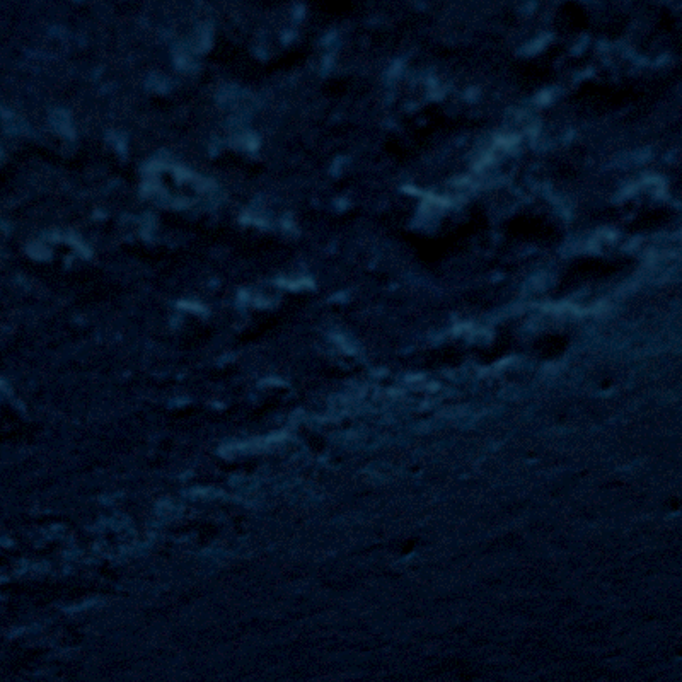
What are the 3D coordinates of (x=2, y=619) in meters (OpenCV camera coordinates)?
(-0.25, 0.20, 0.38)

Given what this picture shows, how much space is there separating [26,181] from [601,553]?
43cm

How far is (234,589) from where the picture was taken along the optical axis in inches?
14.9

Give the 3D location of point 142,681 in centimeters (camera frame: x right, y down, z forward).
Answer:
(-16, 27, 40)

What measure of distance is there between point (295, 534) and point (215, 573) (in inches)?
2.6

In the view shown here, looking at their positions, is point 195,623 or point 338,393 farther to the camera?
point 195,623

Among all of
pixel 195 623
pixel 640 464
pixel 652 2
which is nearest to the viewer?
pixel 652 2

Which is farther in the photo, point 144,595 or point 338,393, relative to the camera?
point 144,595

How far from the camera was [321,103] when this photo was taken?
0.93 ft

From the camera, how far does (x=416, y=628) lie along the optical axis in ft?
1.32

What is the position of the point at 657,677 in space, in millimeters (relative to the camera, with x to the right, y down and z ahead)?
(265, 283, 433)

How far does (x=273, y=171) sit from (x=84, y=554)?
284 millimetres

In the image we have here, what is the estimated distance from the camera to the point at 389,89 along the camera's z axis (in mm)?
283

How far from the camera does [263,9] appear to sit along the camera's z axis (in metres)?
0.27

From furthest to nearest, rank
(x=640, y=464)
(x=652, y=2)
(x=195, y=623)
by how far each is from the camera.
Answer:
(x=195, y=623) → (x=640, y=464) → (x=652, y=2)

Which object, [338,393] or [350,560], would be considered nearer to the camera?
[338,393]

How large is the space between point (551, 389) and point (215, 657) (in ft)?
1.05

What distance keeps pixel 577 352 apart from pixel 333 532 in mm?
198

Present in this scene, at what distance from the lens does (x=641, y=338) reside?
1.09 ft

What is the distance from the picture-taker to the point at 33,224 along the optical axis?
293mm

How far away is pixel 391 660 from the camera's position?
411mm

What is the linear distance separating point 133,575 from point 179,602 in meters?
0.04

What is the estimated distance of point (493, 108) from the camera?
0.95 feet
